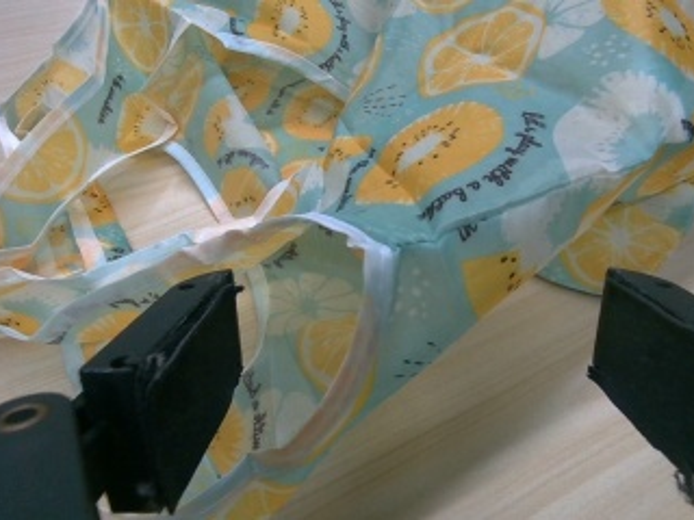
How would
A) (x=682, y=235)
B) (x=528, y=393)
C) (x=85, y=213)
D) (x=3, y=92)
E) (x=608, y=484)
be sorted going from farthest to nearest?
(x=3, y=92), (x=85, y=213), (x=682, y=235), (x=528, y=393), (x=608, y=484)

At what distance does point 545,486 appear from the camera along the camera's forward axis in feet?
0.466

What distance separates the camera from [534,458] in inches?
5.81

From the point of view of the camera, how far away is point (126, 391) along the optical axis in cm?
6.4

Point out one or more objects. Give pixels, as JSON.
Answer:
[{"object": "bag", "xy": [443, 152]}]

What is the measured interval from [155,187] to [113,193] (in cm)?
2.0

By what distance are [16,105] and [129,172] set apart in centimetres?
8.3

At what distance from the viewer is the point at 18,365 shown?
0.612ft

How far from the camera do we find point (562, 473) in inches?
5.67

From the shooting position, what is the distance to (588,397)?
0.521 ft

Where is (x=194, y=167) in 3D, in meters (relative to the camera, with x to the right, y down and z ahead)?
(-0.075, -0.046, 0.238)

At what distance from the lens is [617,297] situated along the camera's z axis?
85mm

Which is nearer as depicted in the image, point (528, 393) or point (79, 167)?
point (528, 393)

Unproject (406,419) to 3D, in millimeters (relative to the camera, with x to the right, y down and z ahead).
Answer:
(21, 54, 159)

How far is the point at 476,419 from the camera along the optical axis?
15.7 cm

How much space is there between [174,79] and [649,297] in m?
0.232

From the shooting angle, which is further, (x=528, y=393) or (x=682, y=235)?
(x=682, y=235)

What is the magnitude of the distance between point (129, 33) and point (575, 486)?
27.3cm
